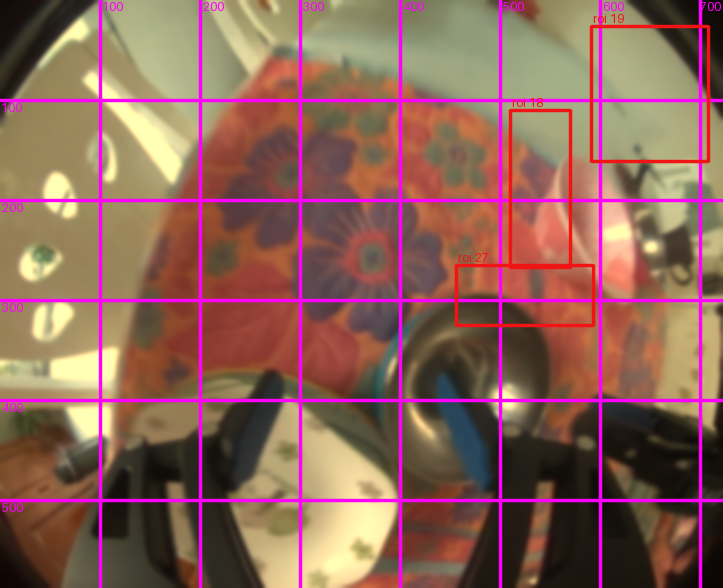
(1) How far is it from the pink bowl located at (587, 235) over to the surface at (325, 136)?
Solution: 305 millimetres.
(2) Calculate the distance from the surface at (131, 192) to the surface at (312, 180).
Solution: 222 millimetres.
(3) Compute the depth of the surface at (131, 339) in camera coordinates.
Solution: 170 millimetres.
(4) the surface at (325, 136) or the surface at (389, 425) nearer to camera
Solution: The surface at (389, 425).
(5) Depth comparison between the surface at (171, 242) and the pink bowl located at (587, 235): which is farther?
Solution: The pink bowl located at (587, 235).
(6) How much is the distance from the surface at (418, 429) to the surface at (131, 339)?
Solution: 225 millimetres.
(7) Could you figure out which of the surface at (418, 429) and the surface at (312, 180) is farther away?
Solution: The surface at (312, 180).
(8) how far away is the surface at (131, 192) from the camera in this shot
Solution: 217 millimetres.
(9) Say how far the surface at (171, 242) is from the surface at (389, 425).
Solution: 204 millimetres.
